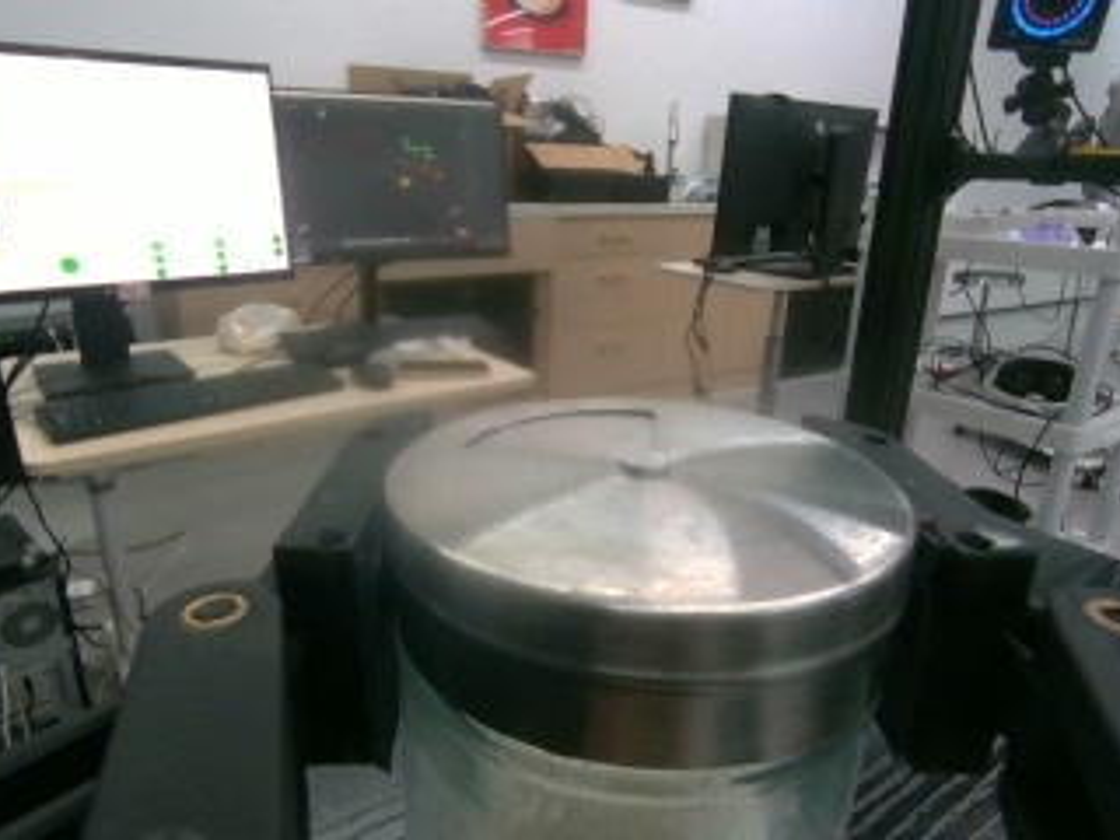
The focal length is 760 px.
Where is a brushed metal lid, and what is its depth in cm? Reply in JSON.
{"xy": [652, 547], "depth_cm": 7.2}
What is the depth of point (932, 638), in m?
0.07
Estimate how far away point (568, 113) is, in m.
2.93
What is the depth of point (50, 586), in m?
1.28
